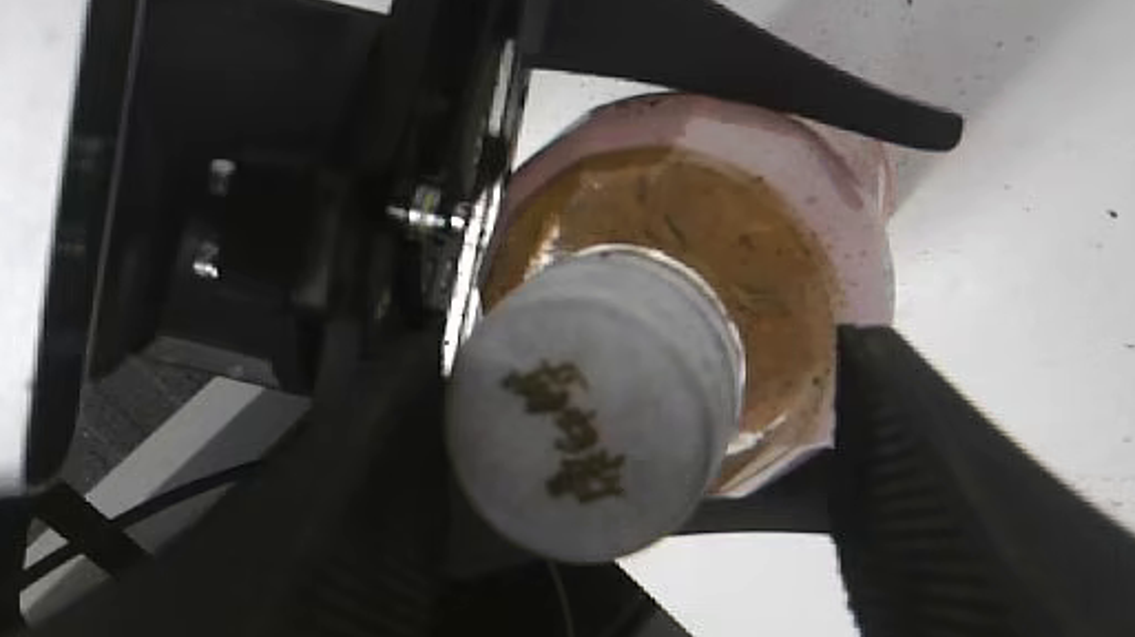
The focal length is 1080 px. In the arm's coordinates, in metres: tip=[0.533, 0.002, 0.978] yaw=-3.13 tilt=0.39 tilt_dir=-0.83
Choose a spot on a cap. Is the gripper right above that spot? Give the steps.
Cap: at (591, 401)
Going straight down, the gripper lands at: (645, 417)
Error right in the image: about -0.004 m
Error up in the image: about 0.004 m
Image right, in the arm's axes = (cos(yaw), sin(yaw)) = (cos(-3.13), sin(-3.13)) = (-1.000, -0.012)
Image up, in the arm's axes = (-sin(yaw), cos(yaw)) = (0.012, -1.000)
Move = error right * image right + error up * image up = -0.004 * (-1.000, -0.012) + 0.004 * (0.012, -1.000) = (0.004, -0.004) m
New position = tip + move = (0.533, 0.002) + (0.004, -0.004) = (0.537, -0.002) m
Length of the move = sqrt(0.004^2 + (-0.004)^2) = 0.006 m
Lined up (within 0.02 m)? 0.006 < 0.02, so yes
